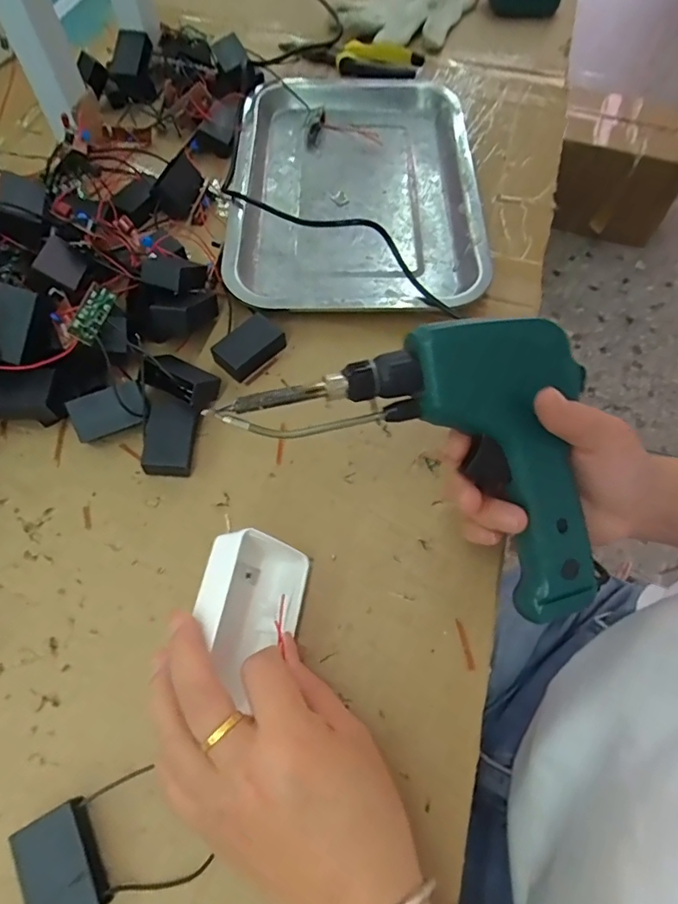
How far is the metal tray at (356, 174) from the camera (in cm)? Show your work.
Edge pixels: (222, 253), (490, 251)
Physical span: about 23.7 cm
Apparent span = sqrt((490 - 222)^2 + (253 - 251)^2) = 268 px
Focal length: about 510 px
Depth = focal length * physical span / apparent span = 510 * 23.7 / 268 = 45.1 cm
